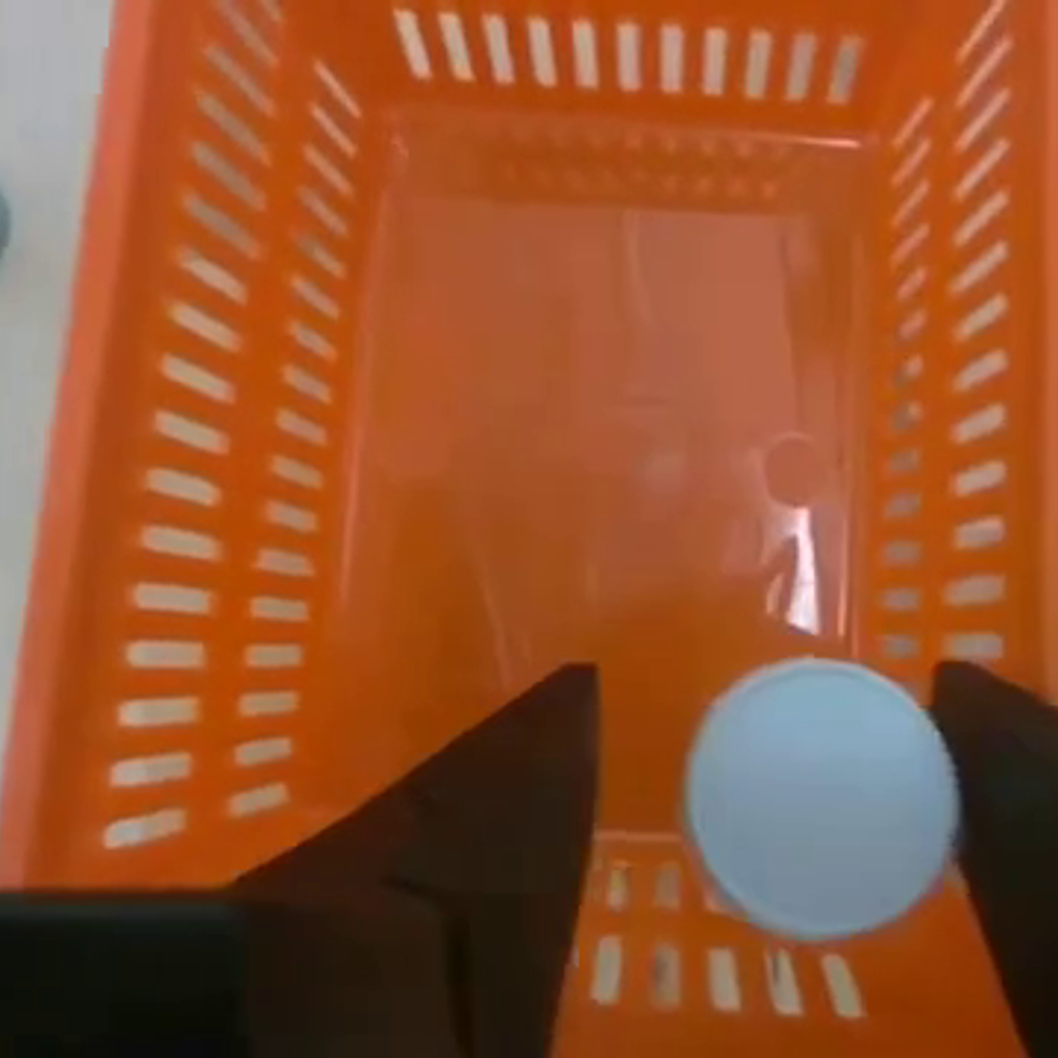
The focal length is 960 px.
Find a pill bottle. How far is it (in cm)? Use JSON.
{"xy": [821, 794], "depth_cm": 7.7}
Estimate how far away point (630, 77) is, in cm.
15.9
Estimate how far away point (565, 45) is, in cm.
15.1
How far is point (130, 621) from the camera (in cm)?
10.9
